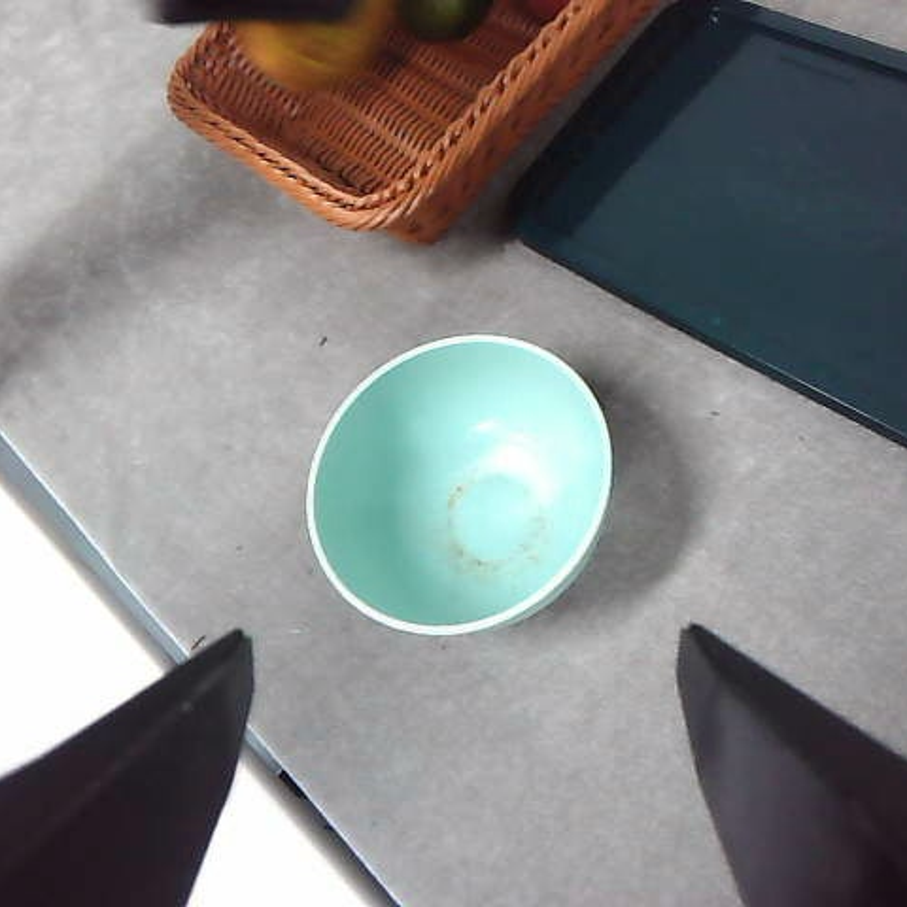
Q1. In this shot, which object is closer to the gripper's fingertips, the black rectangular tray @ x=826, y=248 or the basket @ x=393, y=133?
A1. the black rectangular tray

Q2. Answer up or down. In the frame, which way is the bowl @ x=458, y=482 from the black rectangular tray @ x=826, y=248?
A2. down

Q3. Which direction, right or left, gets the black rectangular tray @ x=826, y=248 over to the bowl @ x=458, y=482?
A3. left

